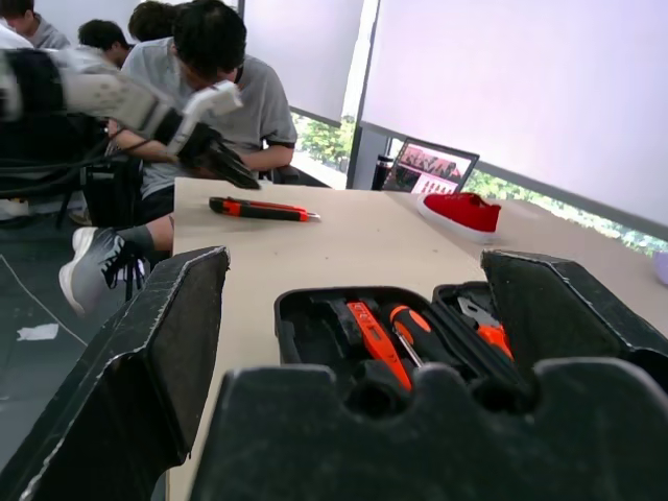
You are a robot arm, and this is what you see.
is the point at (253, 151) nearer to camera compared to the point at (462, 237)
no

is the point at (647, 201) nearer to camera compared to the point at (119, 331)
no

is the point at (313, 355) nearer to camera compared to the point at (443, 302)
yes

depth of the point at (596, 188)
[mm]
The estimated depth of the point at (596, 188) from the camera is 885 mm.

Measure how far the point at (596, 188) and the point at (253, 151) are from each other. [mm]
The point at (596, 188) and the point at (253, 151) are 906 mm apart.

